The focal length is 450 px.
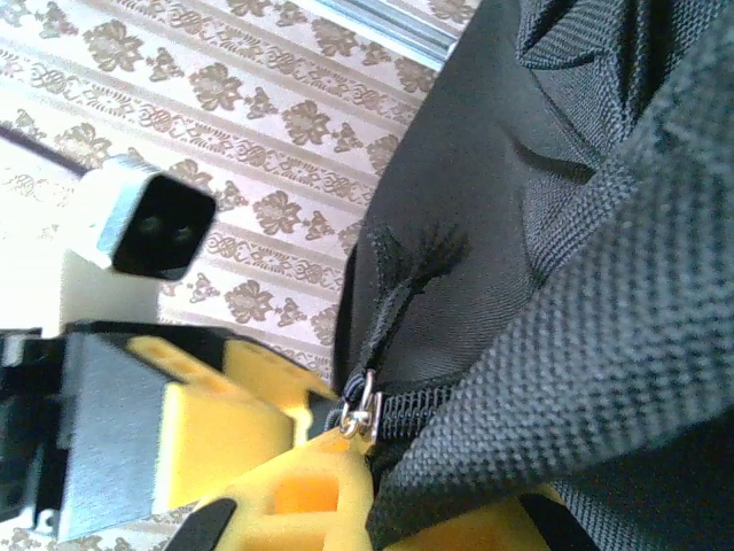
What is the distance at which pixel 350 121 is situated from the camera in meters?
0.688

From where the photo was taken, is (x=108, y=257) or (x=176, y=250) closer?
(x=108, y=257)

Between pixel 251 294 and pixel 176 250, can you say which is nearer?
pixel 176 250

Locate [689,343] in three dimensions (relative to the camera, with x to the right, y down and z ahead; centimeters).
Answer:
(3.2, 0.7, 4.5)

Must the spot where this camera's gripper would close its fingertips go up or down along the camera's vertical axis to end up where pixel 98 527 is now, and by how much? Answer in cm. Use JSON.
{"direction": "down", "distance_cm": 3.6}

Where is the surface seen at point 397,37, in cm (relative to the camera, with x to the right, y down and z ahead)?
(4.1, -35.9, 67.3)

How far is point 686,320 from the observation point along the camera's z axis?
0.147 feet

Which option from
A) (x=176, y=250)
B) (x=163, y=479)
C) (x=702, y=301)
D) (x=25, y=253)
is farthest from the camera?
(x=25, y=253)

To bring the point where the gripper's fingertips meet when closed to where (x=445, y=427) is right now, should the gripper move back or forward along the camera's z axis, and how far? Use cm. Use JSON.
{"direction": "back", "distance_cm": 3.4}

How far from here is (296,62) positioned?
657mm

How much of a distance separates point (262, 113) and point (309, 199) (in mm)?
141

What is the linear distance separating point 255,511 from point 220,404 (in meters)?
0.072

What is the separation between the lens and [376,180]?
0.710 meters

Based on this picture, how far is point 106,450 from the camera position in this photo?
12.7 centimetres

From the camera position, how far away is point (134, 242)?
0.551 feet

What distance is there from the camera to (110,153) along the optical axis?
1.996ft

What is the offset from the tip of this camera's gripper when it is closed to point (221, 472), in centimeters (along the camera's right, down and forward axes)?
(-4.3, 2.0, 3.2)

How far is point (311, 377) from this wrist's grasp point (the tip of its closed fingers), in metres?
0.102

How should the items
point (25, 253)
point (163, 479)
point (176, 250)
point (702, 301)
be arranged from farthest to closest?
point (25, 253) → point (176, 250) → point (163, 479) → point (702, 301)

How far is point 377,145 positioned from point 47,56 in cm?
45.7

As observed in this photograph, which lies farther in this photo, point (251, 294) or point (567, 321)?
point (251, 294)

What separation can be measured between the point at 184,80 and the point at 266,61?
0.119 meters

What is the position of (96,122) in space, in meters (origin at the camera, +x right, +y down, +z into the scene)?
(-0.370, -0.207, 0.600)

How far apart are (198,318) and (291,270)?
155mm

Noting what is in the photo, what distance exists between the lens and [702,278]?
0.044 meters

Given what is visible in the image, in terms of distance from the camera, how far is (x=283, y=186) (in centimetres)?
67.5

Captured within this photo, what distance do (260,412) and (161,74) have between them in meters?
0.631
